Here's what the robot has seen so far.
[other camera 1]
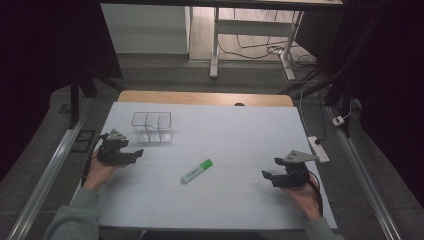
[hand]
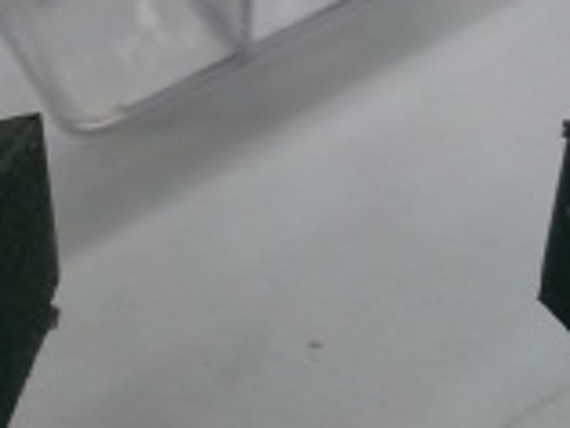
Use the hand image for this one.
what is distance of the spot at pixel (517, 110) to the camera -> 0.178 metres, roughly.
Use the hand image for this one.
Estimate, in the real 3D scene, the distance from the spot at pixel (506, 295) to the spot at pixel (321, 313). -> About 0.037 metres.
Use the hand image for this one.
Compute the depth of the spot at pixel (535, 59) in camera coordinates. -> 0.185 metres or so.
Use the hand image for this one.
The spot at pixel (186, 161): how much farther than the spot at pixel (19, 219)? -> Roughly 0.068 metres.
